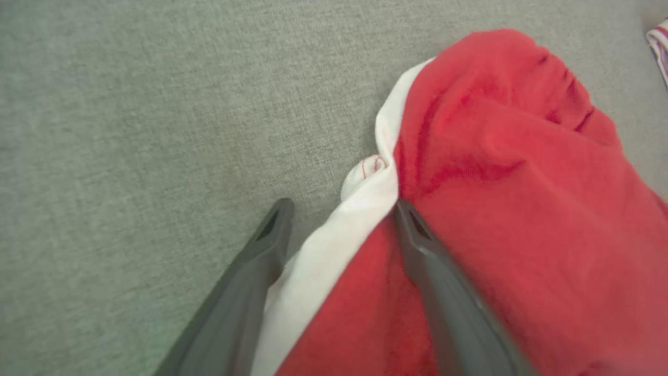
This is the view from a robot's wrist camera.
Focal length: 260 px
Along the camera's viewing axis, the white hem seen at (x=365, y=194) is 97mm out.
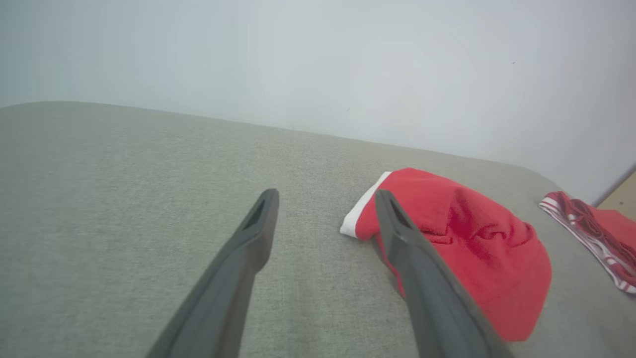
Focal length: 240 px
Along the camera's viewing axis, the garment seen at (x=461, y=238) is 208mm out.
